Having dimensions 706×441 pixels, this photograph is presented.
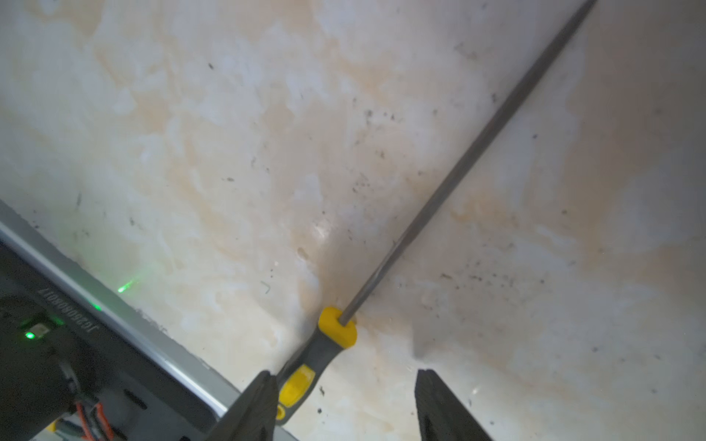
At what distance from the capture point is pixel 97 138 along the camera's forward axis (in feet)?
0.340

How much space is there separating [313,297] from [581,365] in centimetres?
10.1

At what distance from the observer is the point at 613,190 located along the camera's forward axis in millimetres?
70

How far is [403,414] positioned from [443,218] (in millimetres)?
87

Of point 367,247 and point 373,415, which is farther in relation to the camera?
point 373,415

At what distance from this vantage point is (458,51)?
0.068 m

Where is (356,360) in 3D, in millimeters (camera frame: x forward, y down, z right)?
(109, 54, 3)

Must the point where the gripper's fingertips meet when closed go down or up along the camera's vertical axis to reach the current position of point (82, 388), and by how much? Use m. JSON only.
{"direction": "down", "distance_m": 0.029}

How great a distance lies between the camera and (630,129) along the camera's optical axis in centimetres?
6.5

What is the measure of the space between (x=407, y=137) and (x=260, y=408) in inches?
3.52

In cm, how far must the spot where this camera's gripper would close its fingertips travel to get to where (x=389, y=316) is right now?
2.4

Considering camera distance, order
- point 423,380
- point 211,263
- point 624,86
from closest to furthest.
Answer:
point 624,86 → point 423,380 → point 211,263

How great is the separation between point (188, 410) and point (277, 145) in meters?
0.137

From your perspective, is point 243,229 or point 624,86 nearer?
point 624,86

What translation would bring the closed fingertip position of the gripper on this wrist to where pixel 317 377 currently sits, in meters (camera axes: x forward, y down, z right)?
(0.009, 0.008, -0.014)

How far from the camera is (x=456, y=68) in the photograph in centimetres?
7.0

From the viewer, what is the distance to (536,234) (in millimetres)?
78

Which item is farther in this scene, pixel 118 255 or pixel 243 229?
pixel 118 255

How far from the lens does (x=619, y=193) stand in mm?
70

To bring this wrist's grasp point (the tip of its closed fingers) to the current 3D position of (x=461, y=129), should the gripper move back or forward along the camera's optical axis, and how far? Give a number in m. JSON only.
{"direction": "back", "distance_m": 0.021}

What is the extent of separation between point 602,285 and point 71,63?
8.02 inches

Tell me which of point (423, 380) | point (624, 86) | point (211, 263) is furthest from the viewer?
point (211, 263)

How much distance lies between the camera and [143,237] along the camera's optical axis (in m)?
0.115

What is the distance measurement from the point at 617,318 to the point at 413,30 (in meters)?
0.106

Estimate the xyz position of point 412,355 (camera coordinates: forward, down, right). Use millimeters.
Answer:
(102, 49, 26)

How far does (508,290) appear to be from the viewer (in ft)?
0.280

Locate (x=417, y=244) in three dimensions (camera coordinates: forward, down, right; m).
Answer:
(0.088, 0.005, 0.024)
